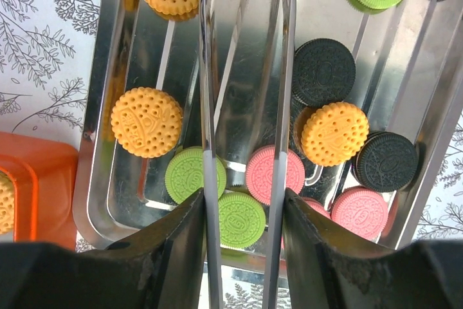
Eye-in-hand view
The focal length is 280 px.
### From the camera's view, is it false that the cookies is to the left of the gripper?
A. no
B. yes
B

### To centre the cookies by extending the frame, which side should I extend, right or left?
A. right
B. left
A

